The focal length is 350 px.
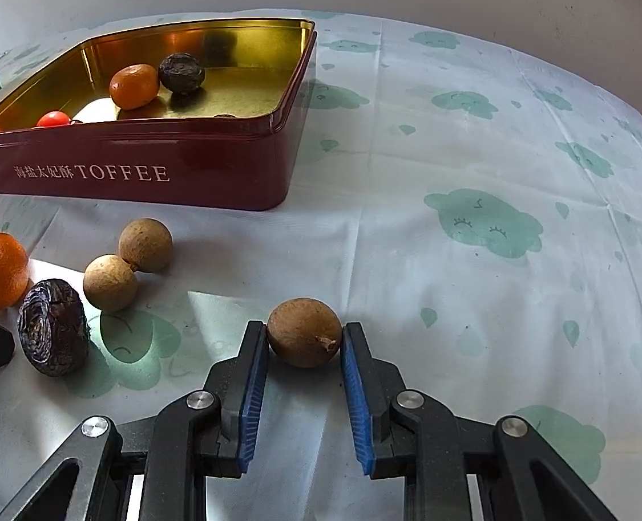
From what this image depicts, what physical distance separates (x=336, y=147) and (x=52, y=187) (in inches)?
7.09

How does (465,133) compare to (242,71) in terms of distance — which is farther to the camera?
(242,71)

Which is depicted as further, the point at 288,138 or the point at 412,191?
the point at 412,191

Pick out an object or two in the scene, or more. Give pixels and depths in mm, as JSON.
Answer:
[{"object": "cloud-print tablecloth", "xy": [476, 154], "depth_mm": 213}]

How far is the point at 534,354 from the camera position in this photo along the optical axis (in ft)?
0.423

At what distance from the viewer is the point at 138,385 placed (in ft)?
0.374

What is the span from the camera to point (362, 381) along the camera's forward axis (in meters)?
0.086

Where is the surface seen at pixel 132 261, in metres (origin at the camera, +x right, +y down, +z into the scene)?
(-0.079, 0.001, 0.132)

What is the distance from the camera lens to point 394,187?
0.186 m

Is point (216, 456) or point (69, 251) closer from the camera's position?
point (216, 456)

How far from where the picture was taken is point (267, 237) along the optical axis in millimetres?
160

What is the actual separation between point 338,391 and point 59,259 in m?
0.150

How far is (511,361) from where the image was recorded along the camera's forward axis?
12.7cm

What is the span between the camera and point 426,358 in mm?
128

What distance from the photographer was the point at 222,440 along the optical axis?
6.9cm

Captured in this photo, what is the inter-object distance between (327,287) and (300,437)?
6.2 centimetres

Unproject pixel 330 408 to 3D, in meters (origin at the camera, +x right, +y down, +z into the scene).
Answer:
(0.004, 0.052, 0.115)

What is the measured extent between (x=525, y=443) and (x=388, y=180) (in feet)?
0.504
